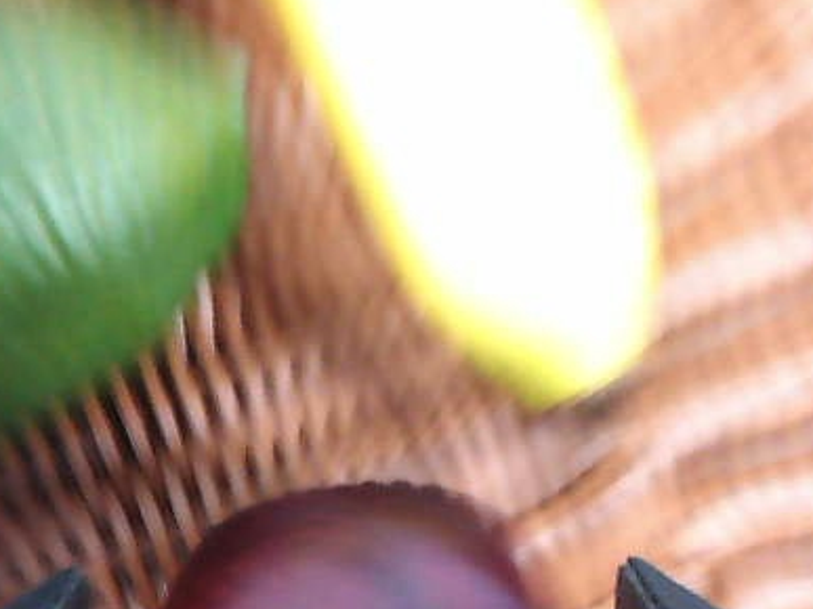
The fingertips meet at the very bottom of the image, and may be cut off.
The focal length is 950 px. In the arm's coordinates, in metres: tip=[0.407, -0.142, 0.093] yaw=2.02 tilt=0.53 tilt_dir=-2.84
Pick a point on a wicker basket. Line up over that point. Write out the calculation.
Wicker basket: at (805, 446)
Going straight down, the gripper lands at: (354, 584)
Error right in the image ≈ 0.076 m
Error up in the image ≈ 0.021 m
Image right, in the arm's axes = (cos(yaw), sin(yaw)) = (cos(2.02), sin(2.02)) = (-0.434, 0.901)
Image up, in the arm's axes = (-sin(yaw), cos(yaw)) = (-0.901, -0.434)
Move = error right × image right + error up × image up = 0.076 × (-0.434, 0.901) + 0.021 × (-0.901, -0.434) = (-0.052, 0.059) m
Target = tip + move = (0.407, -0.142) + (-0.052, 0.059) = (0.355, -0.083) m
Length of the move = √((-0.052)² + 0.059²) = 0.079 m
Lined up before moving (within 0.02 m)? 0.079 ≥ 0.02, so no
